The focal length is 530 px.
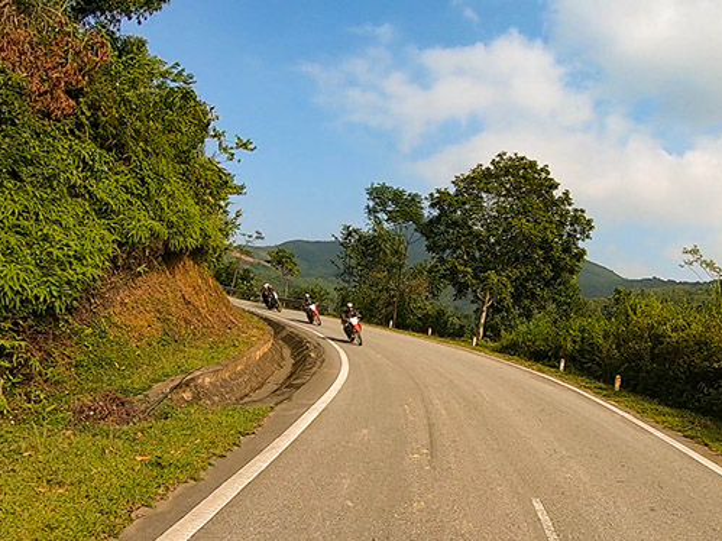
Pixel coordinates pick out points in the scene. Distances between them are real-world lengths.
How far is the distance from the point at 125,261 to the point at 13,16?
14.9 feet

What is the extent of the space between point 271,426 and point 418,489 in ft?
8.10

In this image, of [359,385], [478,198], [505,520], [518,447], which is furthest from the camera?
[478,198]

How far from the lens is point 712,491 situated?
5516mm

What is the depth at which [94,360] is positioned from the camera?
23.9 ft

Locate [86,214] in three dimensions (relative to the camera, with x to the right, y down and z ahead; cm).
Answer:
(-397, -81, 764)

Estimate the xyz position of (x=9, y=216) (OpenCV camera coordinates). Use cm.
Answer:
(-409, -63, 616)

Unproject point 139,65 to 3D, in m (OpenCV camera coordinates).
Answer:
(-4.58, -4.24, 10.94)

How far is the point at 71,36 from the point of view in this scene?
9.77 m

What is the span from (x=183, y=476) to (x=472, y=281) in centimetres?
2563

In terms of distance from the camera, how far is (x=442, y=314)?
35.0 metres

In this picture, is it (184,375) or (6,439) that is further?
(184,375)

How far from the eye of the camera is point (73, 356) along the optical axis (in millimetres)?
6989

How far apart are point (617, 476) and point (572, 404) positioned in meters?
4.52

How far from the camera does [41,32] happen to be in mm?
9425

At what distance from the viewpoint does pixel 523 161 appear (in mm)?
29544

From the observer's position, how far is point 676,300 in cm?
1598

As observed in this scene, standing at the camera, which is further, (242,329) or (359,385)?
(242,329)

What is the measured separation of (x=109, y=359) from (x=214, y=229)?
5.48 metres

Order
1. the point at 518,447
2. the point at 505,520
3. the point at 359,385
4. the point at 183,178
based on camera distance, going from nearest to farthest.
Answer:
the point at 505,520, the point at 518,447, the point at 359,385, the point at 183,178

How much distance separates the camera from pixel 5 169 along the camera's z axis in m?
6.75

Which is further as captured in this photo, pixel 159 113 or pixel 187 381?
pixel 159 113

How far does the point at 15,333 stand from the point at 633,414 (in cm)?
991
